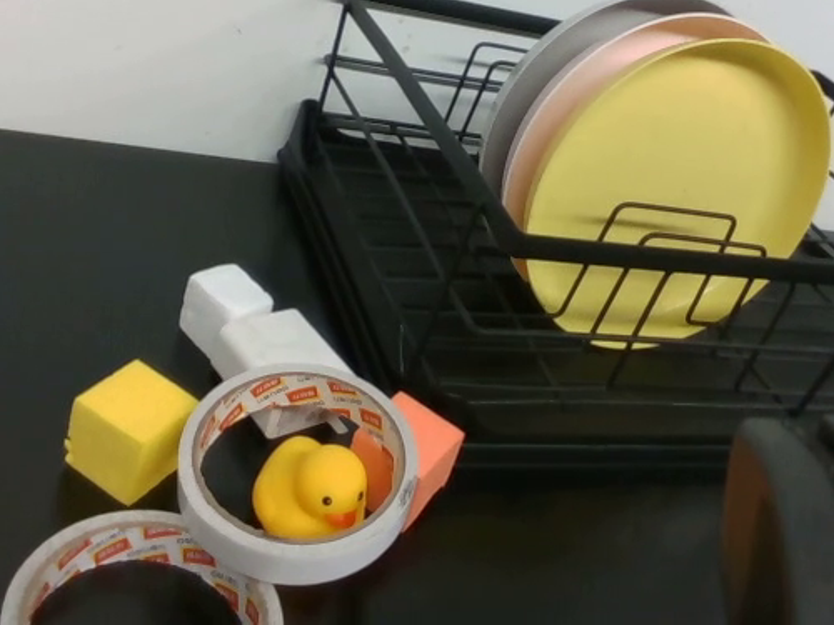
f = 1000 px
If the tape roll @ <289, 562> got shoved toward the orange block @ <437, 437>, would it move to the right from the camera's view?
Yes.
If the image is revealed gradually from the bottom up, which of the orange block @ <437, 437> or the tape roll appears first?
The tape roll.
If this photo were rotated 180 degrees, which would then sit nearer the bottom edge, the tape roll or the orange block @ <437, 437>?
The orange block.
Does nudging the tape roll on its right side, as the camera sees it, move it farther or closer, relative to the orange block @ <437, 437>?
Farther.
Is a right pan the correct fix for the plate @ <711, 129> being off-centre?
Yes.
